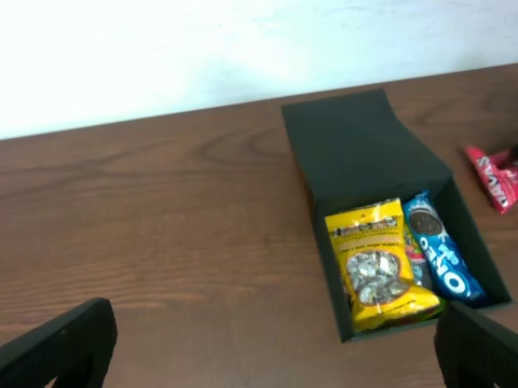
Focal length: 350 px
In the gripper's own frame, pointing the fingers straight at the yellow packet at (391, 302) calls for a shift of 0.14 meters to the right and 0.23 meters down.
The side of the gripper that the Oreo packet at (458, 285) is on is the right.
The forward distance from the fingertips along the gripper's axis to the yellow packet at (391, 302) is 0.25 meters.
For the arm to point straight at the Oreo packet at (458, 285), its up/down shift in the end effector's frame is 0.23 meters down.
